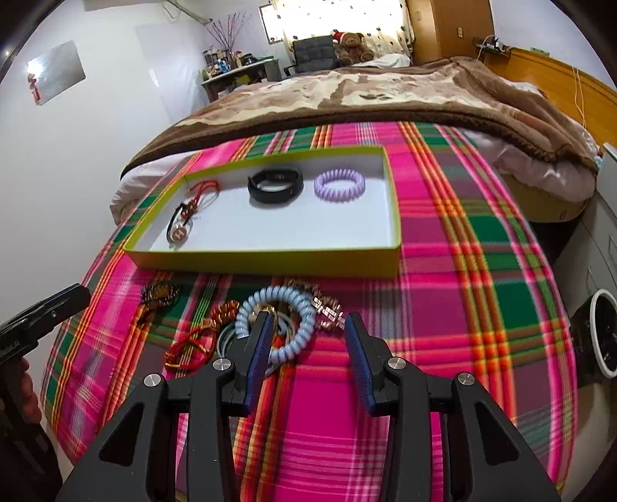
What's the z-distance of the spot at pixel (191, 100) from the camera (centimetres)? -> roughly 170.7 cm
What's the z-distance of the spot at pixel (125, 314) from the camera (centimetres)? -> roughly 19.1 cm
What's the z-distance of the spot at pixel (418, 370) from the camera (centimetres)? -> roughly 7.2 cm
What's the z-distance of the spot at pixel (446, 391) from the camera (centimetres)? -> roughly 6.4 cm
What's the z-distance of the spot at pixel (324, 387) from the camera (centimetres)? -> roughly 12.3 cm
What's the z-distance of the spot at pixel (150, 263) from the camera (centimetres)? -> roughly 21.2 cm
